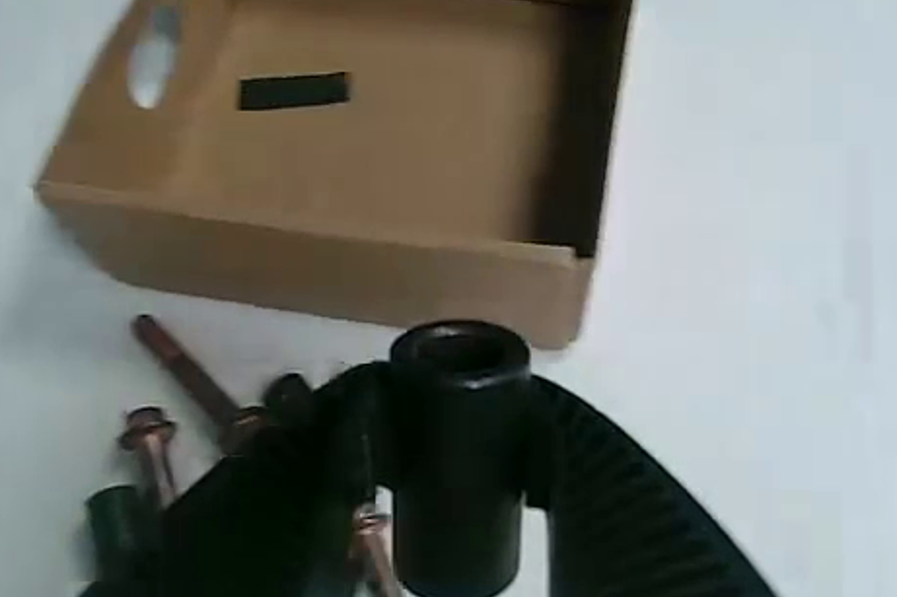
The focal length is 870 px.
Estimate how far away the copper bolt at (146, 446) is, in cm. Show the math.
Actual size ~ 3.0 cm
Edges: (146, 407), (148, 492)
Apparent size = sqrt((148 - 146)**2 + (492 - 407)**2) = 85 px
Distance = focal length * actual size / apparent size = 870 * 3.0 / 85 = 30.7 cm
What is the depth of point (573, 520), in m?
0.102
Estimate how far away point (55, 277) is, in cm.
34.8
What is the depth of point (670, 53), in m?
0.391
